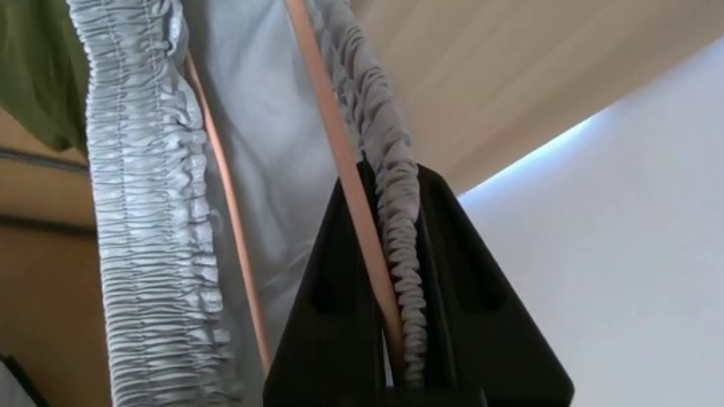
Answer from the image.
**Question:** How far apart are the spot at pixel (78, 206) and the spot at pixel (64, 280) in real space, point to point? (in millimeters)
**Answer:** Around 172 millimeters

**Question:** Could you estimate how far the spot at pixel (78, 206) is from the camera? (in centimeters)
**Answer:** Around 99.2 centimeters

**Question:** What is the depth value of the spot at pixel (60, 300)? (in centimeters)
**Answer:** Around 93.0 centimeters

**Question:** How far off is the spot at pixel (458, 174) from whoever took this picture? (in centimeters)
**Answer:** Around 135.4 centimeters

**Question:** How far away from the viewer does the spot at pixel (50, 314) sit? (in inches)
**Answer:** Around 35.7 inches

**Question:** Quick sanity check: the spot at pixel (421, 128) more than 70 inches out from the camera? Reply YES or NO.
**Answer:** NO

